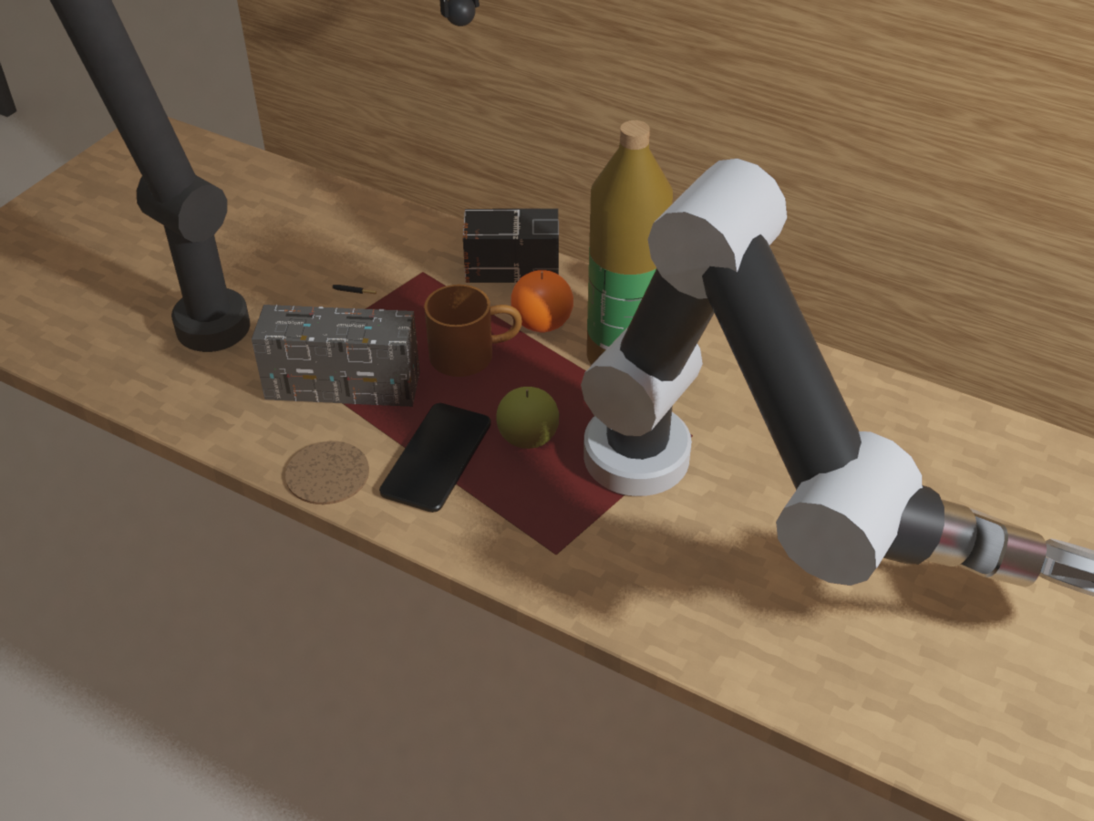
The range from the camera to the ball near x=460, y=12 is 5 ft.
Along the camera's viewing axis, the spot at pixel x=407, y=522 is 4 ft out.
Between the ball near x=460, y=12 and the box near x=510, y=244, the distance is 1 ft.
